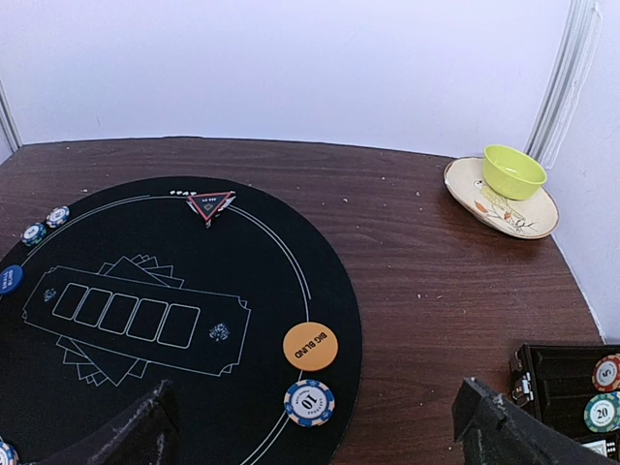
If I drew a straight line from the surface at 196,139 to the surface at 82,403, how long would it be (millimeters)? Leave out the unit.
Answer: 473
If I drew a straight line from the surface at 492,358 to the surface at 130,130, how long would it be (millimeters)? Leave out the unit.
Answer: 699
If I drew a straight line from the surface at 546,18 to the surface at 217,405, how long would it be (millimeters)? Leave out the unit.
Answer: 702
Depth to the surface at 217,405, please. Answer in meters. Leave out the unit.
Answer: 0.24
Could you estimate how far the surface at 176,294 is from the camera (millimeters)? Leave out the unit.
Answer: 313
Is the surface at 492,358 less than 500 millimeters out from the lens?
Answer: yes
